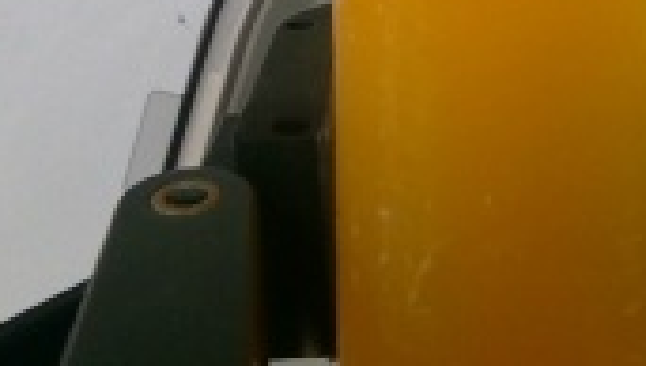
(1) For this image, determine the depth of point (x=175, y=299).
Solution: It's about 6.6 centimeters away.
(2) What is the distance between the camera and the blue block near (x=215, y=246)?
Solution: I can't spot any blue block.
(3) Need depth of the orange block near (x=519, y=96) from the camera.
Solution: I'd say 7.2 centimeters.
